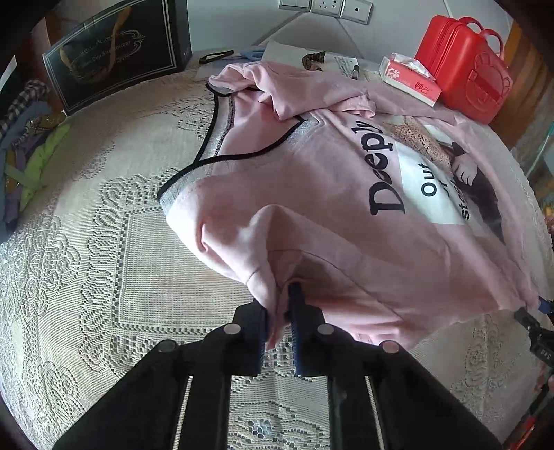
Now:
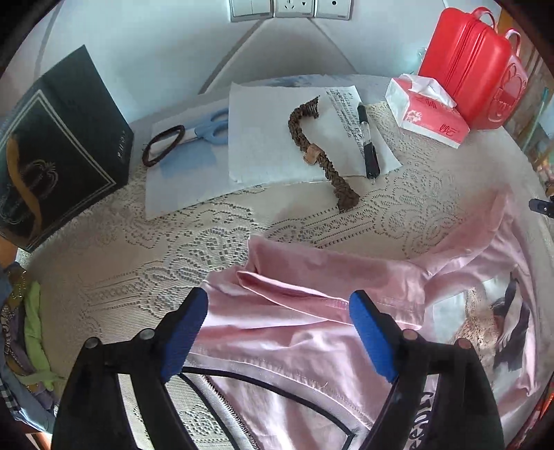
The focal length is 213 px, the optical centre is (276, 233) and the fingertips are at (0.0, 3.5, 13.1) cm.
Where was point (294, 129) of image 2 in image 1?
[305, 62]
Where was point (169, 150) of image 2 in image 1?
[221, 57]
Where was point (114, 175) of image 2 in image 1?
[178, 62]
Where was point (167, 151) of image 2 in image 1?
[219, 57]
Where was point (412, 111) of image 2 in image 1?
[391, 69]
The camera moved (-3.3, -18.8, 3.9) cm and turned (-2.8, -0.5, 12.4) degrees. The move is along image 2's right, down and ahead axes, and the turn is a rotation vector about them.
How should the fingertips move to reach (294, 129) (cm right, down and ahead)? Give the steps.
Match in image 1: (305, 62)
Lens distortion: too large to triangulate
Depth by eye ≈ 20.9 cm
Right of the camera ≈ 1.9 cm
Down from the camera ≈ -11.2 cm
Offset = (right, down, depth) - fingertips = (1.9, -11.2, 20.9) - (0.0, 3.5, 13.1) = (1.9, -14.7, 7.8) cm
Would closing now pinch that exact spot? no
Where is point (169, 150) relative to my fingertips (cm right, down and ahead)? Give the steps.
Match in image 1: (221, 57)
Lens distortion: too large to triangulate
Depth by eye ≈ 21.0 cm
Right of the camera ≈ -12.3 cm
Down from the camera ≈ -9.6 cm
Offset = (right, down, depth) - fingertips = (-12.3, -9.6, 21.0) - (0.0, 3.5, 13.1) = (-12.3, -13.1, 7.9) cm
Would closing now pinch that exact spot? no
